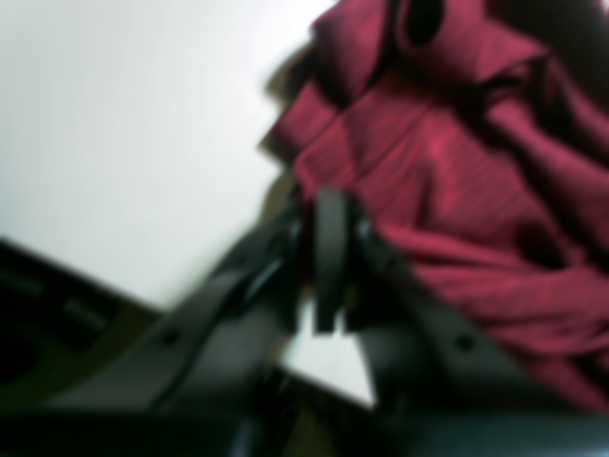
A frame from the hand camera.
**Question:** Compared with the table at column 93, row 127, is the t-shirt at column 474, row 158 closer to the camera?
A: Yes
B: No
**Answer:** B: No

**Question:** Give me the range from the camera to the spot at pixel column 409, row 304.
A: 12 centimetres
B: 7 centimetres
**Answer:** B: 7 centimetres

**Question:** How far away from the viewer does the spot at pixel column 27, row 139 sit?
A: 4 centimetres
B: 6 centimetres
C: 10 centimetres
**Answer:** C: 10 centimetres

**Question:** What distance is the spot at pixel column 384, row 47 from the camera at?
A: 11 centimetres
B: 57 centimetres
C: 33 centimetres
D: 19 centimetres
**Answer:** A: 11 centimetres

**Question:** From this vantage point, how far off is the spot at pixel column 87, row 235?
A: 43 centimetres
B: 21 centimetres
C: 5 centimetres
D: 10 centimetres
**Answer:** D: 10 centimetres

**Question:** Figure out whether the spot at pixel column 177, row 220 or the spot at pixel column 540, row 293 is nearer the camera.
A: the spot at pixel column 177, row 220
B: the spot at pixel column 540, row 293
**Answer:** A: the spot at pixel column 177, row 220

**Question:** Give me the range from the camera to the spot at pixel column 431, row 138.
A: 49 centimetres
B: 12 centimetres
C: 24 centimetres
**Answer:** B: 12 centimetres

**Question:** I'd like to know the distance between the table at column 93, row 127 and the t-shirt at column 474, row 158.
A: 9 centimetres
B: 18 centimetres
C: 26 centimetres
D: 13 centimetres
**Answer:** D: 13 centimetres

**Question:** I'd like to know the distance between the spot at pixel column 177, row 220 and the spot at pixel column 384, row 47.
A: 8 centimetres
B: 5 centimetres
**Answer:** A: 8 centimetres

